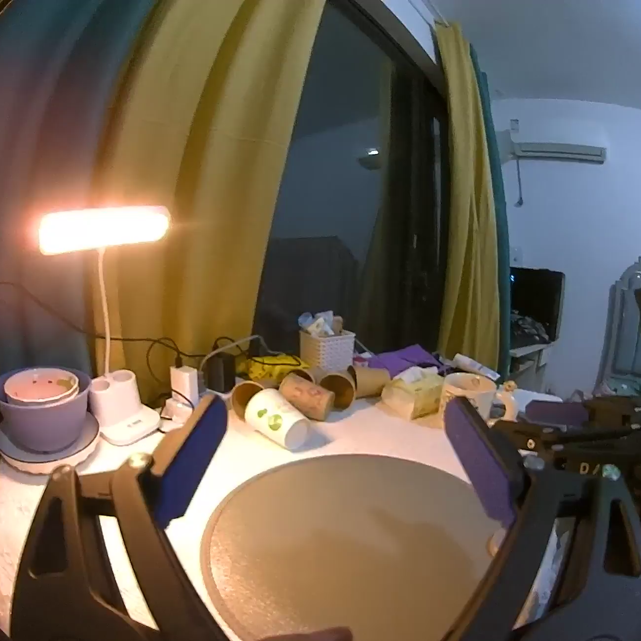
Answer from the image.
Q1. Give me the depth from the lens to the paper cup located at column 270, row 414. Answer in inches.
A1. Around 16.1 in.

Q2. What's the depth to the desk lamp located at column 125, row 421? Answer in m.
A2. Around 0.364 m.

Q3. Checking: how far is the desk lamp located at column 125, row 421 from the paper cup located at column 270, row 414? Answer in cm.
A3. Around 23.3 cm.

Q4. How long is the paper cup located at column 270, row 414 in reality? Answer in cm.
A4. Around 10.1 cm.

